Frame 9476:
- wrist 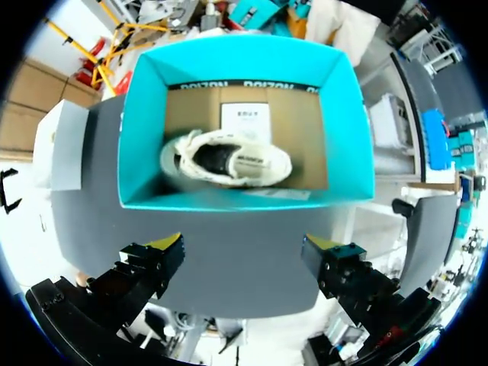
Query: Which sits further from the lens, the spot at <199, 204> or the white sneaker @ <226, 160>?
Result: white sneaker @ <226, 160>
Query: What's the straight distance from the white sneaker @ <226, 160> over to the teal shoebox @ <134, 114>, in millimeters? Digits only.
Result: 188
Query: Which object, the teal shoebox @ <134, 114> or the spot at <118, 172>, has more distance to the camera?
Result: teal shoebox @ <134, 114>
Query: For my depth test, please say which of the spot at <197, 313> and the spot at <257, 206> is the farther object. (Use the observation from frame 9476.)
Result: spot at <197, 313>
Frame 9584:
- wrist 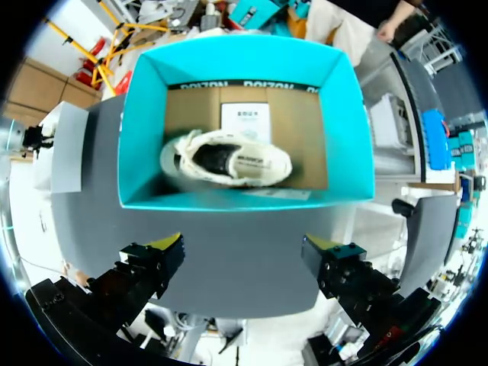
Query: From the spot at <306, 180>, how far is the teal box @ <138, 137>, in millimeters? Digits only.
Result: 353
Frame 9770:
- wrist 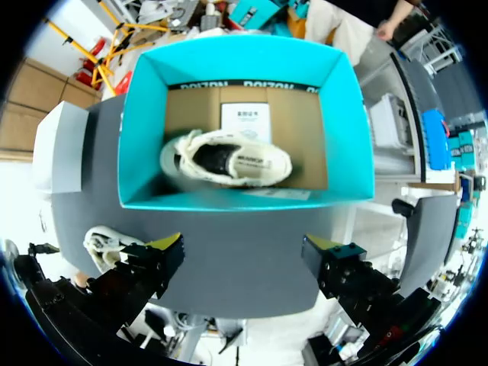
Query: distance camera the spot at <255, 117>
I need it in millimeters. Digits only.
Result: 345
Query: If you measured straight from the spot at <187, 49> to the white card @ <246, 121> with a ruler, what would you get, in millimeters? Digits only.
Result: 205
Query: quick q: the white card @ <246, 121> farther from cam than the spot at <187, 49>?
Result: Yes
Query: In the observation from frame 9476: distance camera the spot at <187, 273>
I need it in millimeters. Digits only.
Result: 349
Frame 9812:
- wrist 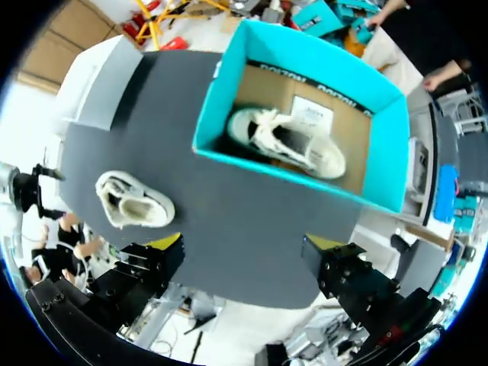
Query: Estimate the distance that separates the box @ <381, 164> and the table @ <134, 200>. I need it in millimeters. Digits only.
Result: 578
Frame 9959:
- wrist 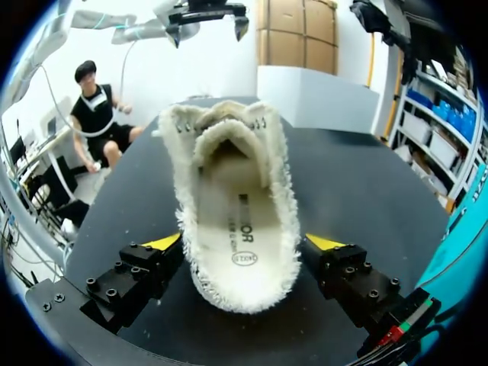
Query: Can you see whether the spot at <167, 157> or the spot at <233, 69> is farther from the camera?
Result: spot at <233, 69>
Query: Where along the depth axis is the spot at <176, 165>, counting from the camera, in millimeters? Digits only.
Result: 100
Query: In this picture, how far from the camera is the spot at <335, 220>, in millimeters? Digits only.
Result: 148
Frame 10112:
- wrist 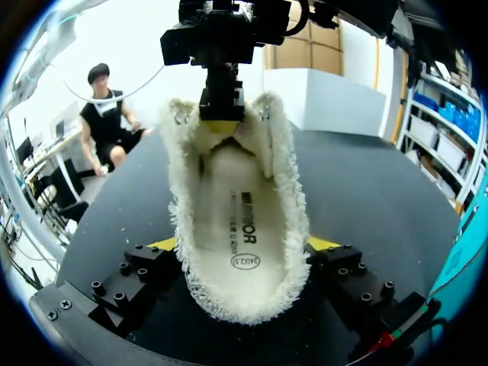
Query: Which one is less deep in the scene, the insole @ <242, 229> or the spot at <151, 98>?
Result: insole @ <242, 229>
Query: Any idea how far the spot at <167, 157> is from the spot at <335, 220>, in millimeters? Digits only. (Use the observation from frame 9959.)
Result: 253
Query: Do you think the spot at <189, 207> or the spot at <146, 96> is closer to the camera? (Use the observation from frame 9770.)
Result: spot at <189, 207>
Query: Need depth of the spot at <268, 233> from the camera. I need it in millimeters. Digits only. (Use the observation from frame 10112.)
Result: 103
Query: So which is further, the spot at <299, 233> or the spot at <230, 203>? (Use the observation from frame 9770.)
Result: spot at <299, 233>
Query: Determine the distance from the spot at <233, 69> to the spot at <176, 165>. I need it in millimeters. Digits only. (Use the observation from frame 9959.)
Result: 1457
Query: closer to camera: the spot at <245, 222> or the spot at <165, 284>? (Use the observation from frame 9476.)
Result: spot at <165, 284>
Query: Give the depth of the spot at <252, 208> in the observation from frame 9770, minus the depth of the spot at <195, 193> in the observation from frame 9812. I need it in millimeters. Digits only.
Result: -176
